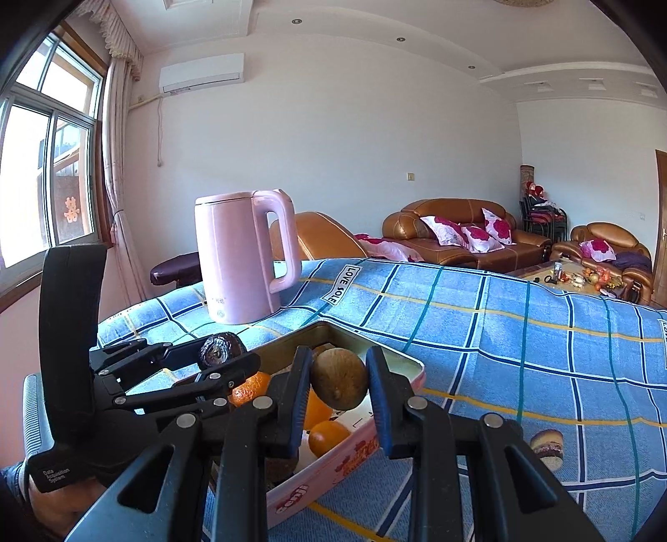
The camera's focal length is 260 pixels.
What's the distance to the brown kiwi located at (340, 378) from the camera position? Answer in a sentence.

Its depth is about 10.5 cm.

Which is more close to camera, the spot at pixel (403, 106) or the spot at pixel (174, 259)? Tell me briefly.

Closer: the spot at pixel (174, 259)

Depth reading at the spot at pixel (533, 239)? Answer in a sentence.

I'd estimate 247.5 cm.

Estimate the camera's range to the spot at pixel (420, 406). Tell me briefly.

Roughly 7.3 cm from the viewpoint.

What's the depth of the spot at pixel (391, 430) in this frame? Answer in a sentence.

I'd say 6.6 cm.

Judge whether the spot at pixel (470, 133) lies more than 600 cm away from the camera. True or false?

False.

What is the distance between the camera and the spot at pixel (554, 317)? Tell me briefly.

Roughly 26.3 cm from the viewpoint.

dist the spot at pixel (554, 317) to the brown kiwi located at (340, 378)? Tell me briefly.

roughly 34.5 cm

